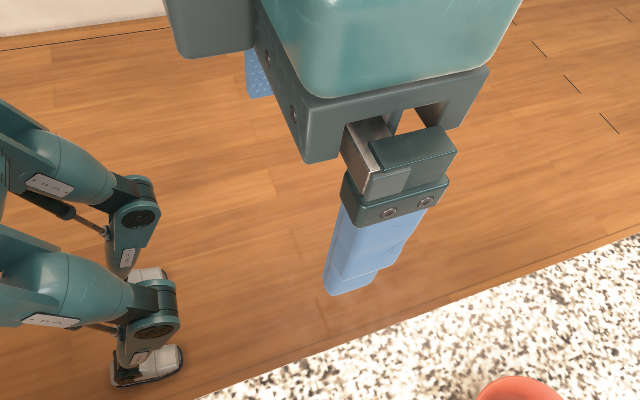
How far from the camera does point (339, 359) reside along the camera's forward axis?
0.44 m

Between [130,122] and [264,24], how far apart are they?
1805 millimetres

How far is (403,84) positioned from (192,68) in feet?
6.58

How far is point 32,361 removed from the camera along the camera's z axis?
1203 millimetres

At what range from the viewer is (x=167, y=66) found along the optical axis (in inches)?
74.86

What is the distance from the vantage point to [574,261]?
1.758 ft

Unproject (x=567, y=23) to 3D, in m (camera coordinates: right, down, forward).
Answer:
(1.448, -1.033, 2.393)

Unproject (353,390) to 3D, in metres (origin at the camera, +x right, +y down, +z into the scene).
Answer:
(0.035, 0.200, 0.429)

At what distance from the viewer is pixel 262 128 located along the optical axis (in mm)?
1756

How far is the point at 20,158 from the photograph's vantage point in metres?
0.69

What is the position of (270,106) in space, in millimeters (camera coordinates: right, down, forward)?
(-221, -418, 1828)

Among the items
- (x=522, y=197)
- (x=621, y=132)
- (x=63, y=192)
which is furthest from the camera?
(x=621, y=132)

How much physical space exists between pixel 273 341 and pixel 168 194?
679 millimetres

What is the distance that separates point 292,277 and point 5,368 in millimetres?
877

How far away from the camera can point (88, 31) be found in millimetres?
1978

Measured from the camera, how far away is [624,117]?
2.01m

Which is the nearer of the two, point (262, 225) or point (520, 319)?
point (520, 319)

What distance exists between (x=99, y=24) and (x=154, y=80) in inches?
19.53

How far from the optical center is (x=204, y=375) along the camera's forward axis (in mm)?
1226

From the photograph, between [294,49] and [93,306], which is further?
[93,306]

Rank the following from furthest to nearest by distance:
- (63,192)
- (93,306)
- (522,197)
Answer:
(522,197), (63,192), (93,306)

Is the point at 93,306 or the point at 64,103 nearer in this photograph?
the point at 93,306

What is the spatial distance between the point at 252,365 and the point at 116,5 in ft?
5.86
